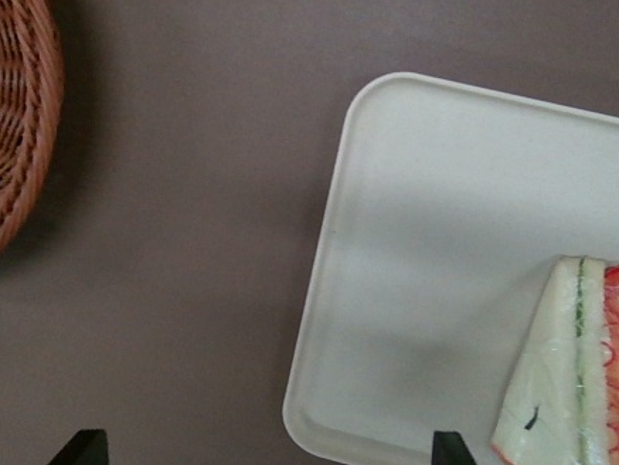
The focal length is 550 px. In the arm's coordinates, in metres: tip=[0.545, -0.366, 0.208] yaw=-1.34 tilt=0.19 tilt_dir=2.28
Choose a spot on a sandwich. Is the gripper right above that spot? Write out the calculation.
Sandwich: at (581, 389)
Spot straight below the gripper: (347, 263)
Offset right in the picture ≈ 0.135 m
Offset up in the picture ≈ -0.051 m
Picture right, in the arm's axes = (cos(yaw), sin(yaw)) = (cos(-1.34), sin(-1.34)) = (0.229, -0.973)
Picture up, in the arm's axes = (-sin(yaw), cos(yaw)) = (0.973, 0.229)
Move = offset right × picture right + offset up × picture up = 0.135 × (0.229, -0.973) + (-0.051) × (0.973, 0.229) = (-0.019, -0.143) m
Goal = tip + move = (0.545, -0.366) + (-0.019, -0.143) = (0.526, -0.509) m
Distance to move = √((-0.019)² + (-0.143)²) = 0.144 m
Lined up (within 0.02 m)? 0.144 ≥ 0.02, so no
